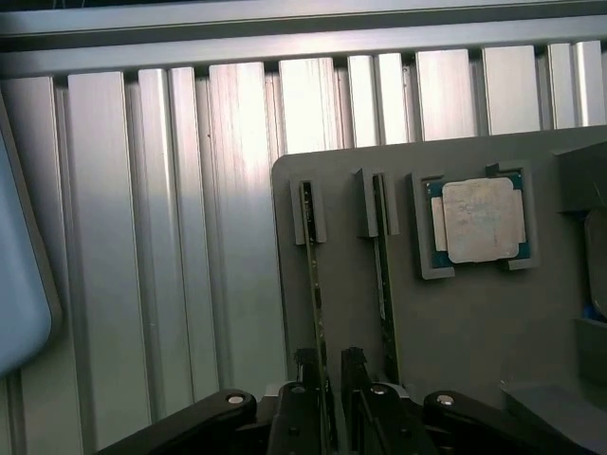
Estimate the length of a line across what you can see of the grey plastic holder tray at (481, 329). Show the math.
Real size ≈ 17.1 cm
Edges: (283, 289), (584, 262)
Size in the image = √((584 - 283)² + (289 - 262)²) = 302 px
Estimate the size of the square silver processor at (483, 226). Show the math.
Real size ≈ 4.3 cm
Edges: (479, 179), (487, 260)
Size in the image = √((487 - 479)² + (260 - 179)²) = 81 px
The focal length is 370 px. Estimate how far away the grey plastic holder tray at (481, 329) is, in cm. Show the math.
Depth = focal length · real size / size in the image = 370 · 17.1 / 302 = 21.0 cm
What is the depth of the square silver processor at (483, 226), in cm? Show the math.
Depth = focal length · real size / size in the image = 370 · 4.3 / 81 = 19.6 cm
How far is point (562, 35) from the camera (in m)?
0.220
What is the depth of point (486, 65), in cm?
21.8
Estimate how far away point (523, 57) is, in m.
0.219
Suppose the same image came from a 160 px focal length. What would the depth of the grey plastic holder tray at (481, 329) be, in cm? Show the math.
Depth = focal length · real size / size in the image = 160 · 17.1 / 302 = 9.1 cm
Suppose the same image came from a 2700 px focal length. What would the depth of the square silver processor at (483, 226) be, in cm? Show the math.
Depth = focal length · real size / size in the image = 2700 · 4.3 / 81 = 143.3 cm
